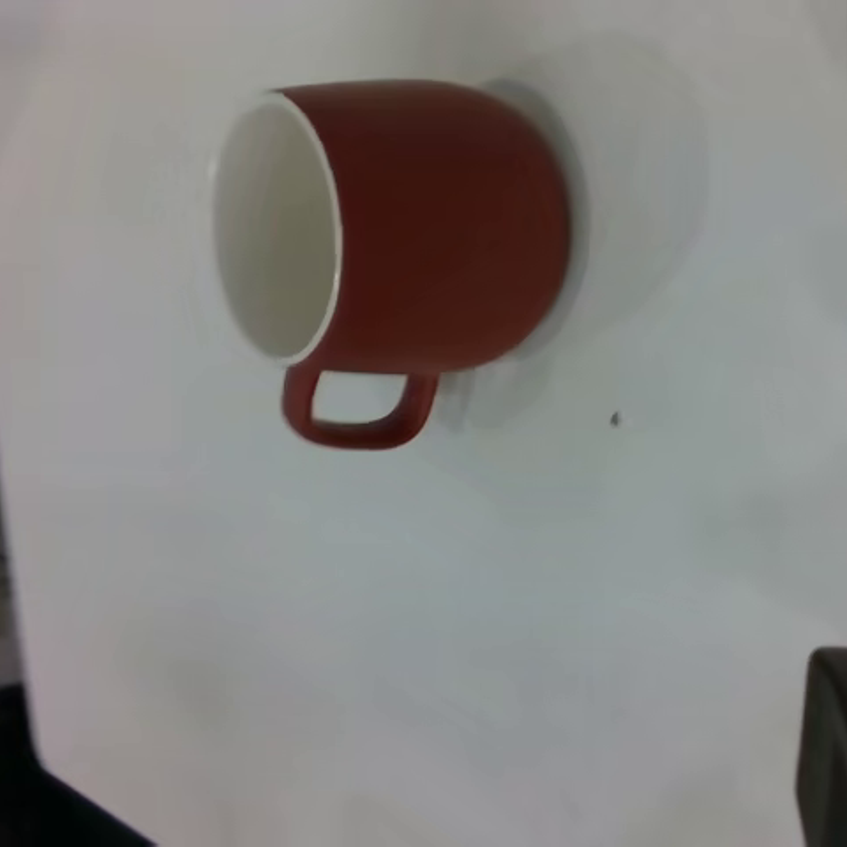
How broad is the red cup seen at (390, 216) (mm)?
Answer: 110 millimetres
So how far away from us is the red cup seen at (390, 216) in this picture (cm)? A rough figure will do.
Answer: 29 centimetres
